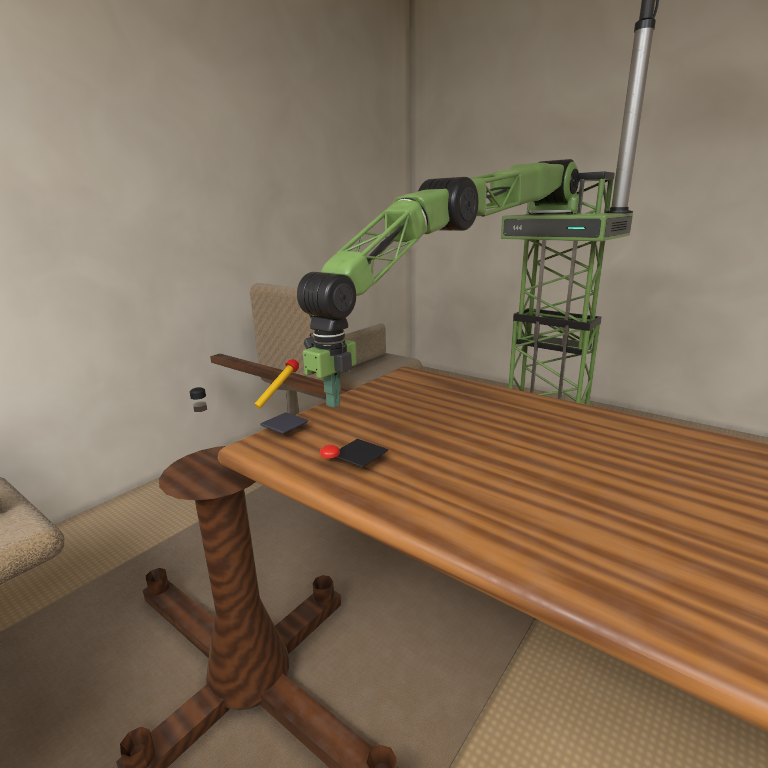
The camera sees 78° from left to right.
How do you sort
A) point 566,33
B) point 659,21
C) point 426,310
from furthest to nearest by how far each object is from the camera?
point 426,310 → point 566,33 → point 659,21

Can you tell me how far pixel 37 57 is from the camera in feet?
5.85

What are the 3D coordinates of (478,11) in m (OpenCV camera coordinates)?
(0.610, -2.403, 3.073)

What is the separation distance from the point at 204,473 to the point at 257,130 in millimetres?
2143

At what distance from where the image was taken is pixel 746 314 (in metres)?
2.68

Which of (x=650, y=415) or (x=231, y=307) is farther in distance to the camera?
(x=650, y=415)

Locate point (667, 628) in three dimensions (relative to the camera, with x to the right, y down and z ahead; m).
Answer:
(0.381, 0.328, 0.640)

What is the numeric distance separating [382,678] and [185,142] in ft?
7.88

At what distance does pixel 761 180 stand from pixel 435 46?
2215 millimetres

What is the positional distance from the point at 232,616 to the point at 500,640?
0.83 m

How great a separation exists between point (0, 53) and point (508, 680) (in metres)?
2.70

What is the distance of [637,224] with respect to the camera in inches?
113.24

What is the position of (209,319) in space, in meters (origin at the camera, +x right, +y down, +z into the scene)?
(-0.941, -0.348, 2.569)

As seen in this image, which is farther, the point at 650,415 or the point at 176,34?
the point at 650,415

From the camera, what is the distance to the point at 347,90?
3031mm

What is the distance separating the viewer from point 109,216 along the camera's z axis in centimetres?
208.3

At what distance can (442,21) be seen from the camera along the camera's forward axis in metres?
3.23

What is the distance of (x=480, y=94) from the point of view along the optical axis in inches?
126.53

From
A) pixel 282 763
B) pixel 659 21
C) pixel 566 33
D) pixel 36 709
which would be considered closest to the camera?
pixel 282 763

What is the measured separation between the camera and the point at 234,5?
2.34m

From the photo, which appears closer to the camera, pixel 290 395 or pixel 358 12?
pixel 290 395

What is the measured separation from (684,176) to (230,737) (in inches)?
129.11

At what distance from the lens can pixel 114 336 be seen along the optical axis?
219.7 centimetres
